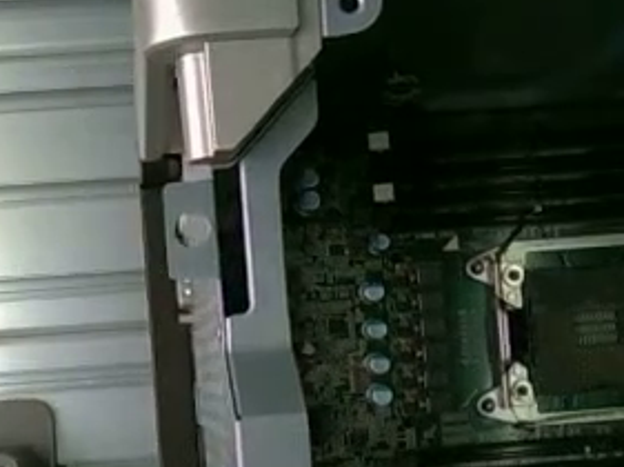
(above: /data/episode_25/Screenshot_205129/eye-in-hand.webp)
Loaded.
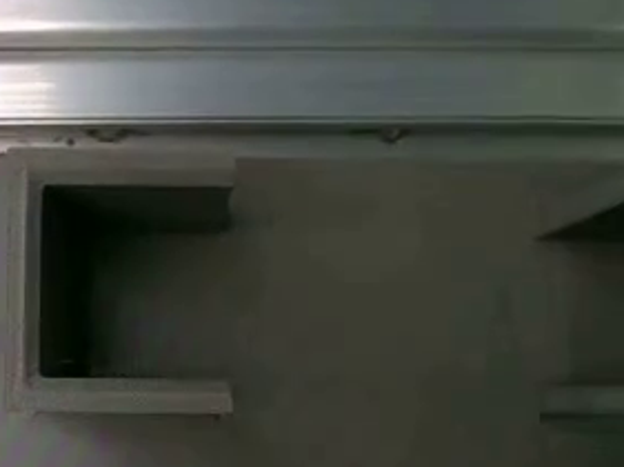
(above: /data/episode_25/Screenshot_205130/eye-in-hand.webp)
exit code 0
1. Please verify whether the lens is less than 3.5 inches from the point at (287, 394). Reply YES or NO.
NO
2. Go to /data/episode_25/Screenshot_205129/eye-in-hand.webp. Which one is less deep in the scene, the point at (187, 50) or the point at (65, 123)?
the point at (187, 50)
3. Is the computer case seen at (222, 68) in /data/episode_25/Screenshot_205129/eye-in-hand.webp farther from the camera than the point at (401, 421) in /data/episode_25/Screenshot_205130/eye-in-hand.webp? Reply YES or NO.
YES
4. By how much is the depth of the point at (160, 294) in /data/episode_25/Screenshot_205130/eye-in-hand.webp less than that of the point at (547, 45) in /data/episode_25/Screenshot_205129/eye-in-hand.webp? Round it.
6 inches
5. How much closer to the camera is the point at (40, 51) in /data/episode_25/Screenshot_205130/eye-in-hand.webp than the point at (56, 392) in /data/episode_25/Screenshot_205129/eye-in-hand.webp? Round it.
7 inches
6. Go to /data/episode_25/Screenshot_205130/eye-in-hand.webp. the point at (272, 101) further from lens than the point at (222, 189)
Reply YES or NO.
YES
